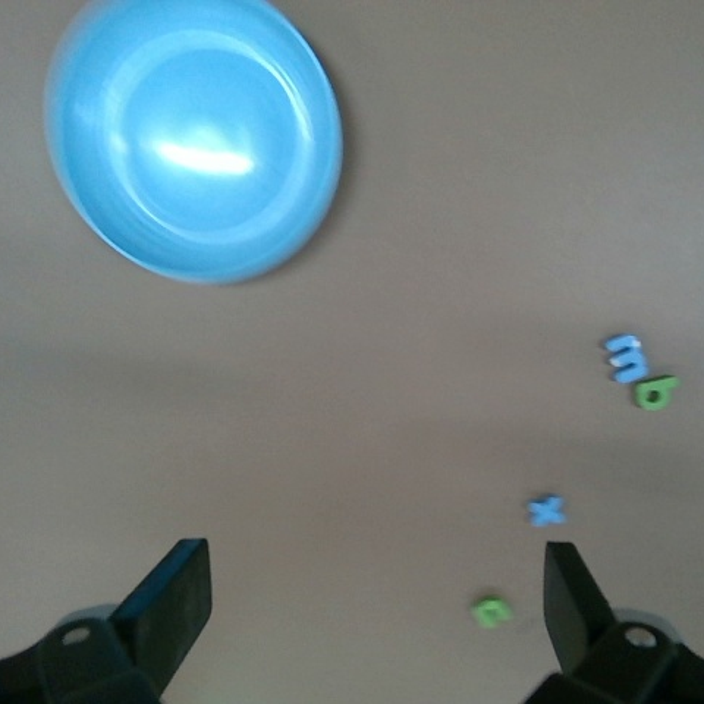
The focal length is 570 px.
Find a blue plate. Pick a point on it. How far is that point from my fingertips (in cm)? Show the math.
Where the fingertips would meet: at (376, 573), depth ≈ 16.4 cm
Blue plate: at (194, 132), depth ≈ 40.9 cm
Forward = object depth − fingertip depth = 40.9 − 16.4 = 24.5 cm
Right of the fingertips ≈ -14.7 cm
Down from the fingertips ≈ -22.5 cm
Total distance = √(forward² + right² + down²) = √(24.5² + (-14.7)² + (-22.5)²) = 36.4 cm
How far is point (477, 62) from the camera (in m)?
0.410
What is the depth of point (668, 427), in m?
0.470
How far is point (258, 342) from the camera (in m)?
0.446
